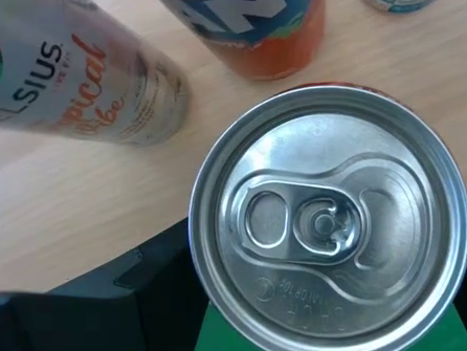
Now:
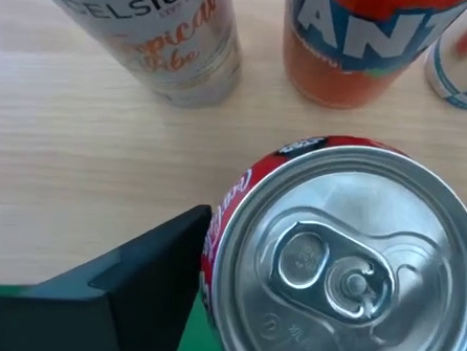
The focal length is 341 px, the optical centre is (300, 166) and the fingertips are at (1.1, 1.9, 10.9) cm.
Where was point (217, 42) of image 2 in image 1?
[134, 79]
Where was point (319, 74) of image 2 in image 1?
[241, 58]
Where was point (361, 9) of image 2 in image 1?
out of view
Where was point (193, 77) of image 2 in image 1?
[136, 118]
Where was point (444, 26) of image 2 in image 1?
out of view
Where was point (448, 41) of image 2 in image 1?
out of view
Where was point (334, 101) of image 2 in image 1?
[278, 71]
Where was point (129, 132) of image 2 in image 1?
[126, 186]
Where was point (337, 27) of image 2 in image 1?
[207, 15]
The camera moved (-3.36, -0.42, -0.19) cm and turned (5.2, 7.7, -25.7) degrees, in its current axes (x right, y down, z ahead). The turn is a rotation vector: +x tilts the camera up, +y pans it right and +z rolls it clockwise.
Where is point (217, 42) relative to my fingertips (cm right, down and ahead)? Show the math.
Match in image 1: (134, 79)
Lens distortion: small
Without the rotation = (134, 79) rotated by (-5.2, -7.7, 25.7) degrees = (132, 30)
Disparity in x = 132 - 217 = -85 px
Pixels from centre = 132 - 300 = -168 px
Depth = (focal length * move right - pixels from centre * move ahead) / disparity = (341 * (-3.36) - (-168) * (-0.19)) / (-85) = (-1145.76 - 31.92) / (-85) = -1177.68 / (-85) = 13.9 cm
Right of the camera = (x - centre x) * depth / focal length = (217 - 300) * 13.9 / 341 = -3.4 cm
Down from the camera = (y - centre y) * depth / focal length = (42 - 166) * 13.9 / 341 = -5.1 cm
From the fingertips = (right, down, depth) - fingertips = (-3.4, -5.1, 13.9) - (1.1, 1.9, 10.9) = (-4.5, -7.0, 3.0) cm
Between the fingers? no
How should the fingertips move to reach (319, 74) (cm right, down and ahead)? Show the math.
Match in image 1: (241, 58)
Lens distortion: small
Without the rotation = (241, 58) rotated by (-5.2, -7.7, 25.7) degrees = (243, 64)
Disparity in x = 243 - 319 = -76 px
Pixels from centre = 243 - 300 = -57 px
Depth = (focal length * move right - pixels from centre * move ahead) / disparity = (341 * (-3.36) - (-57) * (-0.19)) / (-76) = (-1145.76 - 10.83) / (-76) = -1156.59 / (-76) = 15.2 cm
Right of the camera = (x - centre x) * depth / focal length = (319 - 300) * 15.2 / 341 = 0.8 cm
Down from the camera = (y - centre y) * depth / focal length = (74 - 166) * 15.2 / 341 = -4.1 cm
From the fingertips = (right, down, depth) - fingertips = (0.8, -4.1, 15.2) - (1.1, 1.9, 10.9) = (-0.3, -6.0, 4.3) cm
Between the fingers? no
